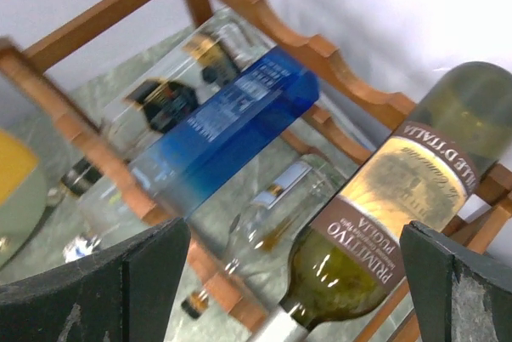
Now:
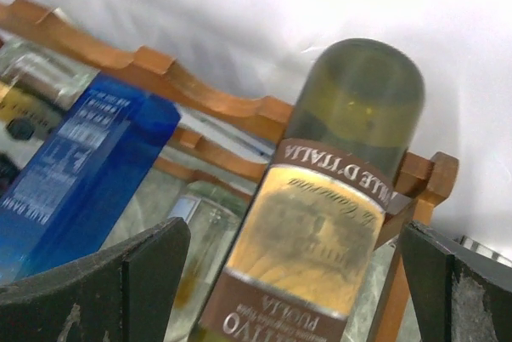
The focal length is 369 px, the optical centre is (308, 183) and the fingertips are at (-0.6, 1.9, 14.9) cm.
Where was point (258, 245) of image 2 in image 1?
[367, 184]
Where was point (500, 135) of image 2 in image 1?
out of view
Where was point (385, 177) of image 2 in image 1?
[475, 168]
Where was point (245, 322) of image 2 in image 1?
[344, 230]
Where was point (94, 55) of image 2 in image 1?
[280, 33]
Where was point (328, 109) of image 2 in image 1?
[442, 113]
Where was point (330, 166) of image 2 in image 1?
[436, 146]
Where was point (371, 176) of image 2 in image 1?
[464, 163]
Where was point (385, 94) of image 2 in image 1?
[493, 110]
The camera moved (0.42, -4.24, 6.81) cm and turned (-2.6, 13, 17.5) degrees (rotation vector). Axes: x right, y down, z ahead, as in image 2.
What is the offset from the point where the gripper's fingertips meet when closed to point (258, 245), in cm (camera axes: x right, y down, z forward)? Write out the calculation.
In image 1: (367, 184)
Lens distortion: small
Corrected for the turn = (367, 184) rotated by (2.6, -13, -17.5) degrees = (279, 163)
Disparity in y = 163 − 245 = -82 px
Pixels from centre = 163 − 183 = -20 px
Depth = (focal length × move down − pixels from centre × move ahead) / disparity = (369 × (-4.24) − (-20) × 6.81) / (-82) = (-1564.56 − (-136.2)) / (-82) = -1428.36 / (-82) = 17.4 cm
Right of the camera = (x − centre x) × depth / focal length = (258 − 308) × 17.4 / 369 = -2.4 cm
Down from the camera = (y − centre y) × depth / focal length = (245 − 183) × 17.4 / 369 = 2.9 cm
From the fingertips = (right, down, depth) − fingertips = (-2.4, 2.9, 17.4) − (-0.6, 1.9, 14.9) = (-1.8, 1.0, 2.5) cm
Would closing now pinch that exact spot? no
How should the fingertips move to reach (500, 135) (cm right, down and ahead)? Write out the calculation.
In image 1: out of view, so can't triangulate
Estimated depth ≈ 30.8 cm
Right of the camera = (x − centre x) × depth / focal length = (500 − 308) × 30.8 / 369 = 16.0 cm
Down from the camera = (y − centre y) × depth / focal length = (135 − 183) × 30.8 / 369 = -4.0 cm
From the fingertips = (right, down, depth) − fingertips = (16.0, -4.0, 30.8) − (-0.6, 1.9, 14.9) = (16.6, -5.9, 15.9) cm
Would closing now pinch that exact spot? no
